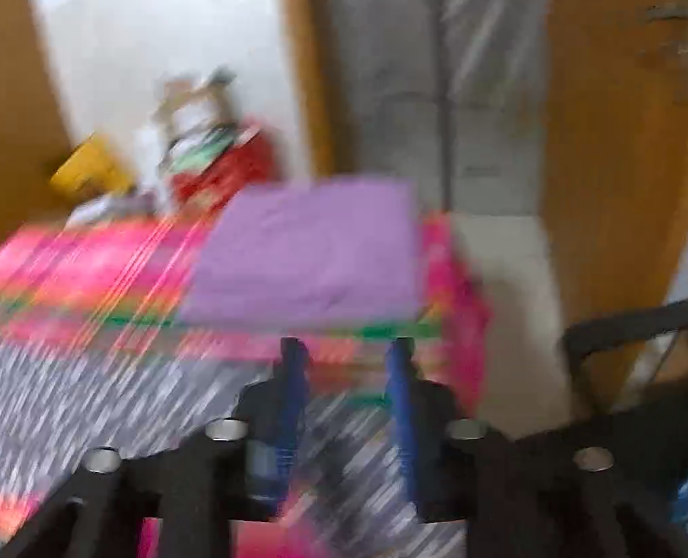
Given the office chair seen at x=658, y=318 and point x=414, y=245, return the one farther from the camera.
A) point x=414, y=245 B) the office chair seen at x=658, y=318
B)
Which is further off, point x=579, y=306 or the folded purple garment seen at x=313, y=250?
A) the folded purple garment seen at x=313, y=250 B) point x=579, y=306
B)
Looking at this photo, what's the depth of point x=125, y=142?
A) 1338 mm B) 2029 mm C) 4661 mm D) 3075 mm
A)
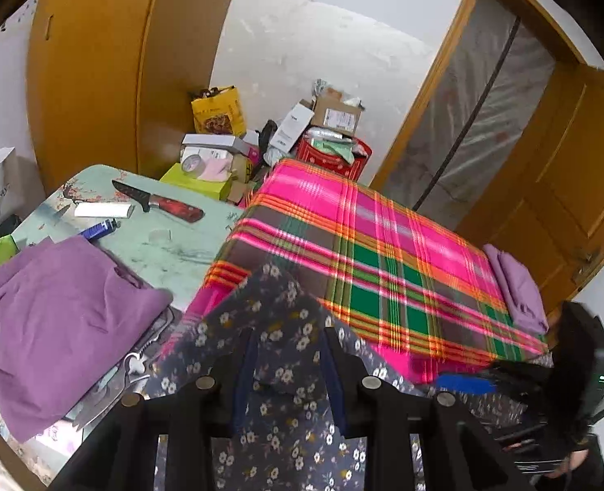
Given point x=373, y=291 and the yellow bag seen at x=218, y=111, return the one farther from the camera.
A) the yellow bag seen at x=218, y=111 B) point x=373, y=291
A)
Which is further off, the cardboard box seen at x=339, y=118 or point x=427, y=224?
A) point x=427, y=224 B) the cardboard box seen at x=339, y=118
B)
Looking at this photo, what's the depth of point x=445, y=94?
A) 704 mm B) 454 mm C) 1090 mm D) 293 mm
C)
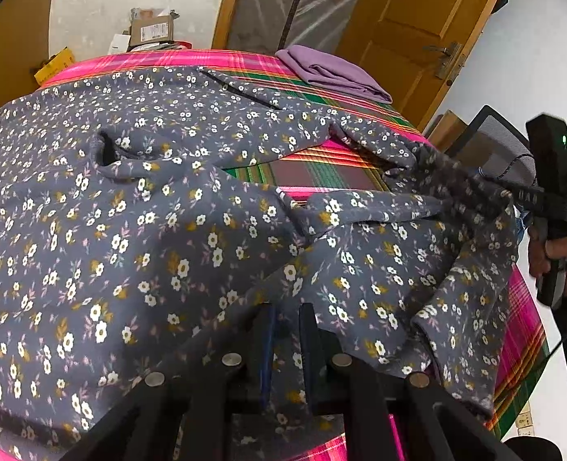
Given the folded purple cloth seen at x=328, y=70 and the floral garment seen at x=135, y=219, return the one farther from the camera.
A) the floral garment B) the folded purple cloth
B)
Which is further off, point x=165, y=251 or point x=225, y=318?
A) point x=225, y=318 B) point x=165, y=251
B)
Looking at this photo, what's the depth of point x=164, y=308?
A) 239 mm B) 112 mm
B)
